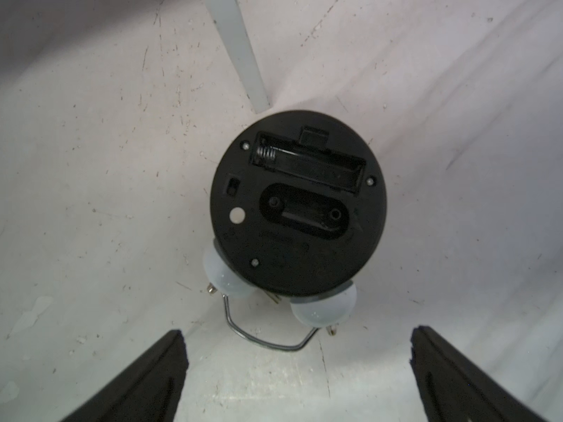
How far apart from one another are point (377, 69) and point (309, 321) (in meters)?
0.16

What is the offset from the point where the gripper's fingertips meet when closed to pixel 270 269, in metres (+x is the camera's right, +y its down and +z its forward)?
(-0.012, -0.023, 0.017)

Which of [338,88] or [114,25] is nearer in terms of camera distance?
[338,88]

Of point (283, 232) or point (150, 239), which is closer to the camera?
point (283, 232)

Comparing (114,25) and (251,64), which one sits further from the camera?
(114,25)

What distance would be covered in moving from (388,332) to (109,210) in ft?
0.67

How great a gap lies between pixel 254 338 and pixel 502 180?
0.615 feet

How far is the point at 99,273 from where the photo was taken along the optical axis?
17.4 centimetres

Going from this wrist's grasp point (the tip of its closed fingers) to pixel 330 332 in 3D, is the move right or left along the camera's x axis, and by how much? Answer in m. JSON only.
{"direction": "right", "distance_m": 0.024}

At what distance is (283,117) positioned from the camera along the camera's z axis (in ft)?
0.40

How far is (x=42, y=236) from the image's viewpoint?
0.18 m

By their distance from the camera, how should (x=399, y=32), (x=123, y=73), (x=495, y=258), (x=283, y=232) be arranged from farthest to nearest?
(x=123, y=73) > (x=399, y=32) > (x=495, y=258) > (x=283, y=232)

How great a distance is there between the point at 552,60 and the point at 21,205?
0.39 meters

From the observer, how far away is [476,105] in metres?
0.15

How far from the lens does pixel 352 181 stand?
11.6 cm

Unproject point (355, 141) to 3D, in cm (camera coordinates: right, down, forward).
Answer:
(3.7, -3.2, 11.4)

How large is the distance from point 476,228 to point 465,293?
39 mm

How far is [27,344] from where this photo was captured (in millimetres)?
175

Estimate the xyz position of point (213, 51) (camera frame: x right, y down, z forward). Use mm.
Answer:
(-51, -114, 183)

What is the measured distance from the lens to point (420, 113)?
6.18 inches

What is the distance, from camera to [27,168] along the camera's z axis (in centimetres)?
19.1

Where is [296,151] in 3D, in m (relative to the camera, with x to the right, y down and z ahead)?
(0.008, -0.029, 0.120)

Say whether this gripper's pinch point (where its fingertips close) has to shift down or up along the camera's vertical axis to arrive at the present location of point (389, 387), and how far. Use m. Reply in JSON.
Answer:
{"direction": "down", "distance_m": 0.051}

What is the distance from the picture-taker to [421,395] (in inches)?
3.46

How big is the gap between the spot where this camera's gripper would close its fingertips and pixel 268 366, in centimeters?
7.2

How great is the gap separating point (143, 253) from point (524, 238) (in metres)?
0.25

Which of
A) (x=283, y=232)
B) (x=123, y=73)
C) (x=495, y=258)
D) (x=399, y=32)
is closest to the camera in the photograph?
(x=283, y=232)
